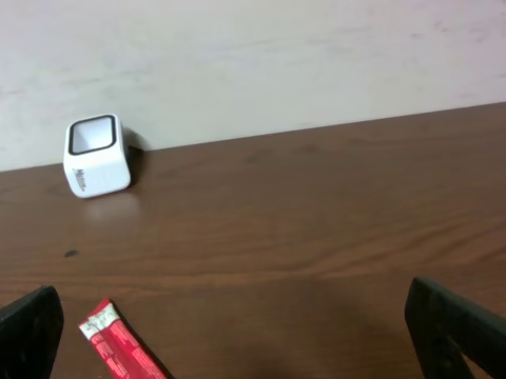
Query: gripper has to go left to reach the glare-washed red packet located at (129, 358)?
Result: yes
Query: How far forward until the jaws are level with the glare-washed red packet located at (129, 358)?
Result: 0.109 m
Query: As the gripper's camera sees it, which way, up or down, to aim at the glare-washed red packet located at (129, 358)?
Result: down
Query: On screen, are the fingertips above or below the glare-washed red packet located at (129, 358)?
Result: above
